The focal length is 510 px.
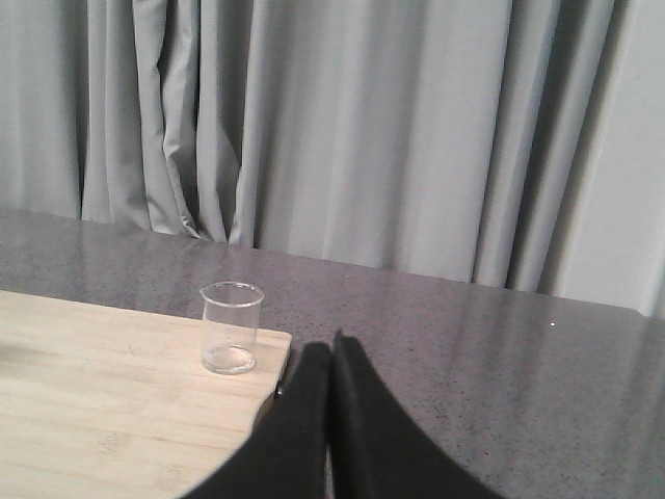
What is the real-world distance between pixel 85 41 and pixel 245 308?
2.073 ft

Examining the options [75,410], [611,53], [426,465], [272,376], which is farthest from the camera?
[611,53]

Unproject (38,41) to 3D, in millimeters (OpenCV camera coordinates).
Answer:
(-444, -295, 765)

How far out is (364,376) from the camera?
0.095 metres

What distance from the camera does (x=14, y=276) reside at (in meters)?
0.583

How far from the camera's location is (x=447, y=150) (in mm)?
744

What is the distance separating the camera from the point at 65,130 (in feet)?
2.648

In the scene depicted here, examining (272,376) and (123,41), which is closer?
(272,376)

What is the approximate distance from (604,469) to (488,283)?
1.365 ft

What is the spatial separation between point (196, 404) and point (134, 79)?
0.585m

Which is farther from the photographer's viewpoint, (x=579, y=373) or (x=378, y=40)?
(x=378, y=40)

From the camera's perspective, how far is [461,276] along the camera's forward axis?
30.89 inches

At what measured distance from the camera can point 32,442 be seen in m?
0.303

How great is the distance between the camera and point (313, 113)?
2.547ft

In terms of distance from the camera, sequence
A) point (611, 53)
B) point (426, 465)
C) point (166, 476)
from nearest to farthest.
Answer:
point (426, 465), point (166, 476), point (611, 53)

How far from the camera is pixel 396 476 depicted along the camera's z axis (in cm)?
6.6

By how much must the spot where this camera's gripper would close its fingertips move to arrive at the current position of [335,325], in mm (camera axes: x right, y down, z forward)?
(-2, 66, 449)

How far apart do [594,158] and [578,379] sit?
343mm

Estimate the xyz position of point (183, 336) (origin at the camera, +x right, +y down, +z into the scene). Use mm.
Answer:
(-137, 88, 459)

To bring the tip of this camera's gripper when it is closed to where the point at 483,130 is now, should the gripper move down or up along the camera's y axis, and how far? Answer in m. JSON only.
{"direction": "up", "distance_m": 0.184}

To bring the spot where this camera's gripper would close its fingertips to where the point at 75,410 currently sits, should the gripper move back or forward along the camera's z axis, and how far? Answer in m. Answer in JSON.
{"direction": "forward", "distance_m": 0.222}

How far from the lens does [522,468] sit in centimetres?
37.0

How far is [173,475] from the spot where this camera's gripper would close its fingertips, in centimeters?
22.4

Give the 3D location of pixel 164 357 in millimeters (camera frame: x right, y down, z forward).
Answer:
(-140, 97, 419)

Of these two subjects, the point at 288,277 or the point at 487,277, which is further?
the point at 487,277

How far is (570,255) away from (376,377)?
73.7 centimetres

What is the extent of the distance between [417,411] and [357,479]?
1.239 ft
